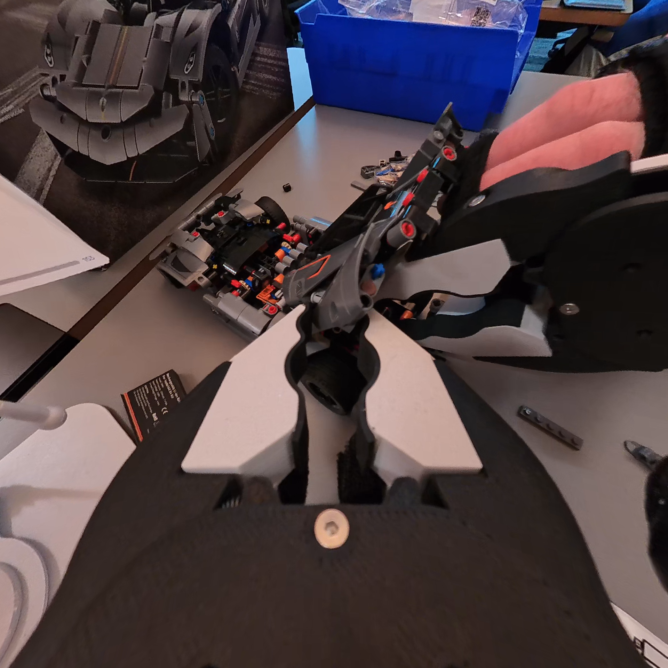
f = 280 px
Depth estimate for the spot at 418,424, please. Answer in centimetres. Roughly 7.2 cm.
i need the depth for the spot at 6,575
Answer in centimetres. Depth: 16.4 cm.
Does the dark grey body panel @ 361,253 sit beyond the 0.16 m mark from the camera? No.
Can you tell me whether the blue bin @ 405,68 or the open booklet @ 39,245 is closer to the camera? The open booklet is closest.
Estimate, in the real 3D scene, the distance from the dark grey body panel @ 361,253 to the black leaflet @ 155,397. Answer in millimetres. They're about 197 mm apart.
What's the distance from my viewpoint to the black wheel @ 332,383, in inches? About 7.0 in.
